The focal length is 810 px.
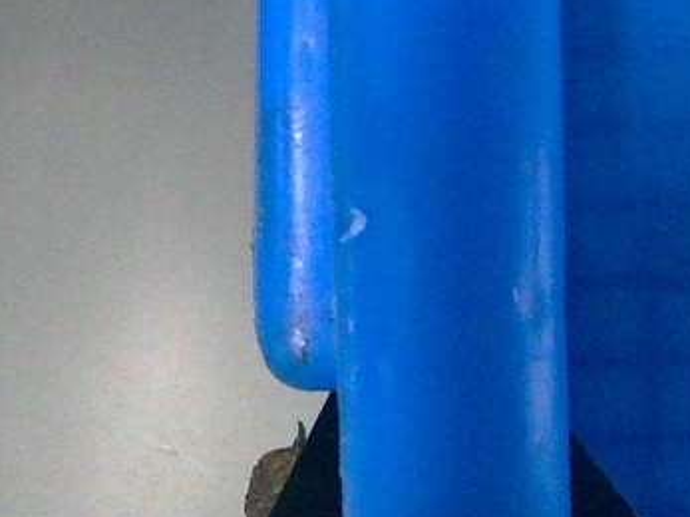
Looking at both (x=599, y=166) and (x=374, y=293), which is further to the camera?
(x=599, y=166)

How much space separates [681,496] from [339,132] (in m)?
0.194

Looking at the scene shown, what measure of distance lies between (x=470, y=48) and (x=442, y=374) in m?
0.025

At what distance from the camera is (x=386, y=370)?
6.3 cm

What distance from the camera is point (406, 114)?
61 millimetres

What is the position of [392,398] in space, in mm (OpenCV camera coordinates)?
(4, 11, 62)

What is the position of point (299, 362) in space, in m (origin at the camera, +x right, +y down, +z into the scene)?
(-0.004, 0.010, 0.081)

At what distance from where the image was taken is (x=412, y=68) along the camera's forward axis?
2.41 inches

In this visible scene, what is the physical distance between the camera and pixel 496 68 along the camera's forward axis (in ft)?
0.200

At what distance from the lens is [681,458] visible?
218 millimetres

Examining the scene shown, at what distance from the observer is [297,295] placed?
0.079 meters

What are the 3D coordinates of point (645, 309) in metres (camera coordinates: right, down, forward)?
(0.080, 0.013, 0.215)

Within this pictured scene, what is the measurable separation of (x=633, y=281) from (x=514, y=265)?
0.541 feet

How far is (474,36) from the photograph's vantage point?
61mm

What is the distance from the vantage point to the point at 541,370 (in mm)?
62

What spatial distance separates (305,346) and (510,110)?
1.27 inches

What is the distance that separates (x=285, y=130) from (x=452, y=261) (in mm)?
27

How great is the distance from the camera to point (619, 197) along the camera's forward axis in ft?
0.700
